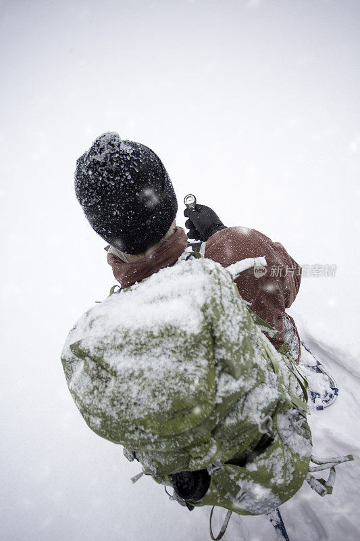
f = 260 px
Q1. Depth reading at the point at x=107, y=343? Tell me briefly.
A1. I'd say 44.0 centimeters.

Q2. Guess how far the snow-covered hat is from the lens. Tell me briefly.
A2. Estimated at 49.8 centimeters.

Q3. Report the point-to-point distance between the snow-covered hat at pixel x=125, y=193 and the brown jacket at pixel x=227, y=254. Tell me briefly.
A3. Looks like 30.4 centimeters.

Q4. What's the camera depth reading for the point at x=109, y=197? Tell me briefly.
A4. 49.9 centimeters or so.

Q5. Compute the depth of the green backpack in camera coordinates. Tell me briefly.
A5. The green backpack sits about 41.5 centimeters away.

